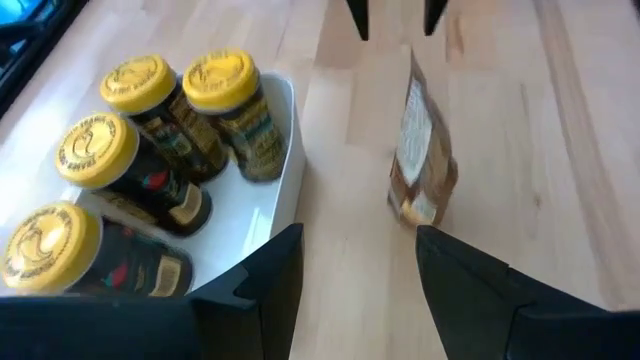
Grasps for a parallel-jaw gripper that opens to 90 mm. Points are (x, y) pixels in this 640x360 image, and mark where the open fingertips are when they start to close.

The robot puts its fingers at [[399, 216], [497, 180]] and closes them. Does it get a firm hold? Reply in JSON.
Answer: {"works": false, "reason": "slips"}

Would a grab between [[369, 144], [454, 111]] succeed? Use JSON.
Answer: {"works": true}

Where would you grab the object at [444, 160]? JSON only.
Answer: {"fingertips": [[373, 148], [472, 144]]}

